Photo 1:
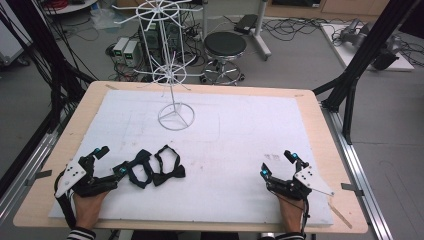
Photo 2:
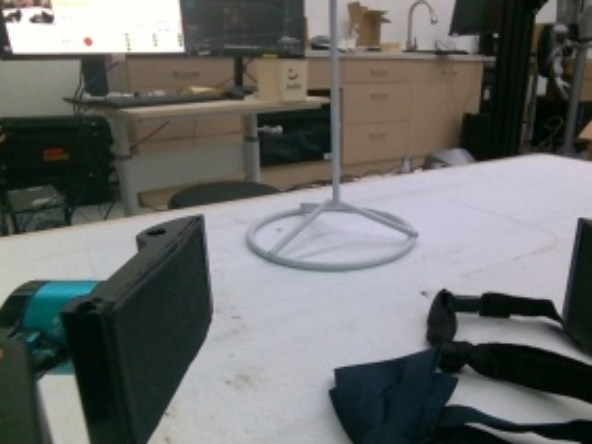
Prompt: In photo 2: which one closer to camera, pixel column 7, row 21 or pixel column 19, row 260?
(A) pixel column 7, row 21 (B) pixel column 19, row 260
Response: (B)

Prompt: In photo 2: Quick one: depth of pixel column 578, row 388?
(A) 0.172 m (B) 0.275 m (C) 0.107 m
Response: (A)

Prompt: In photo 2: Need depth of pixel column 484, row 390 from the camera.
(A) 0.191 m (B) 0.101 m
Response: (A)

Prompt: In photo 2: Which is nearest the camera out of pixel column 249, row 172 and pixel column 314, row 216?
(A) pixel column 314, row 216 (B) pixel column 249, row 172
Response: (A)

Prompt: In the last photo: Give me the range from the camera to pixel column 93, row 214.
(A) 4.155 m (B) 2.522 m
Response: (B)

